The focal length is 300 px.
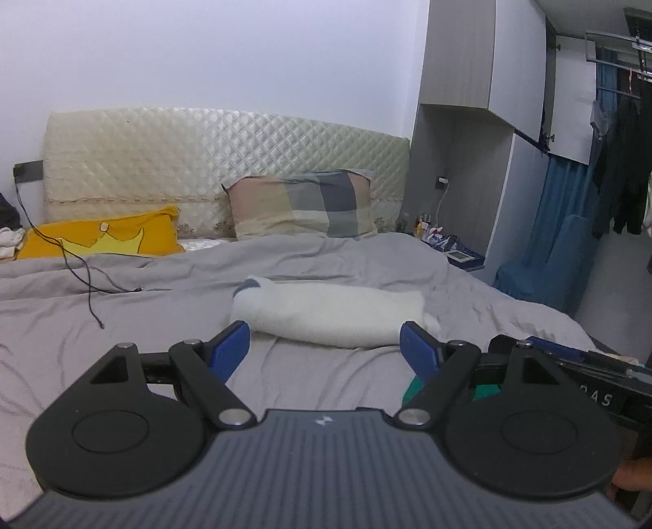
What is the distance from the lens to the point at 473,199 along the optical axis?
70.25 inches

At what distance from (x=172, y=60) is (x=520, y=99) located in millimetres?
1944

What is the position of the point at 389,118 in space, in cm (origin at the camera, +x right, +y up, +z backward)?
(38.0, 82.6, -166.2)

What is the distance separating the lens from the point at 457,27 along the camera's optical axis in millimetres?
1291

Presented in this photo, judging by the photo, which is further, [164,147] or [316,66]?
[316,66]

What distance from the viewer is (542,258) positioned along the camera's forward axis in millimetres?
2141

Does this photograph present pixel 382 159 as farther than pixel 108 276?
Yes

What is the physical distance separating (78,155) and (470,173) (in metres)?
2.15

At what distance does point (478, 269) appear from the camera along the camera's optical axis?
5.728 ft

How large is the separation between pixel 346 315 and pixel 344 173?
94.9 cm

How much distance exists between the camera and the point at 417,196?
1.86 m

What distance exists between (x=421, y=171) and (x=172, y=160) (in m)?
1.43

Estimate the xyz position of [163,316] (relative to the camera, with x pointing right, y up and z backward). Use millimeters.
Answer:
(-402, -150, -667)

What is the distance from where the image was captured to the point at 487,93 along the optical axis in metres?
1.27

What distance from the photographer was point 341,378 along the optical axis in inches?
22.71

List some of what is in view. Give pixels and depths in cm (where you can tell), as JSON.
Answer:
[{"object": "black cable", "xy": [78, 267]}, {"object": "yellow pillow", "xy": [101, 239], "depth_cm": 86.3}, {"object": "quilted headboard", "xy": [203, 150], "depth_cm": 117.5}, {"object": "plaid pillow", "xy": [302, 208], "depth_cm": 131.9}, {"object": "white folded garment", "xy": [330, 314], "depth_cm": 68.0}, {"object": "cluttered nightstand", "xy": [452, 248], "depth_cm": 177.7}]

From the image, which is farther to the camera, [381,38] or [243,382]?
[381,38]

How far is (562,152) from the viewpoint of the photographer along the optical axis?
5.795 feet
